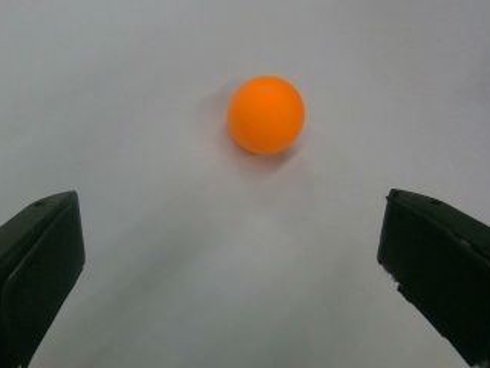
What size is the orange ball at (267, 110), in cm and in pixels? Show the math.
Actual span ≈ 3.8 cm
Endpoints: (267, 77), (267, 154)
Span in pixels = 154 - 77 = 77 px
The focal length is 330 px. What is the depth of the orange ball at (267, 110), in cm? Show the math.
Distance = focal length · actual span / span in pixels = 330 · 3.8 / 77 = 16.3 cm
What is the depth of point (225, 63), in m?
0.212
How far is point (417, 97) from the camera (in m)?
0.229
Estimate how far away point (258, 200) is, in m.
0.176
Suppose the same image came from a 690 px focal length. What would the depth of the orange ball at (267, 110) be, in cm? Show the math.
Distance = focal length · actual span / span in pixels = 690 · 3.8 / 77 = 34.1 cm
